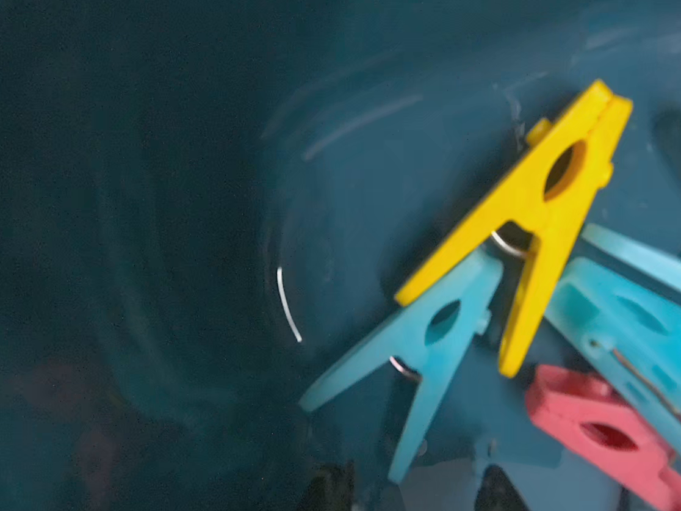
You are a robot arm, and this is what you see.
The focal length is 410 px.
- Seen from the camera, does reaching the blue pin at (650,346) from its left put the hand between the teal-blue clothespin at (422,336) and the blue pin?
A) yes
B) no
- A
- If the gripper must move toward the blue pin, should it shift left or right in this view?
A) left
B) right
- B
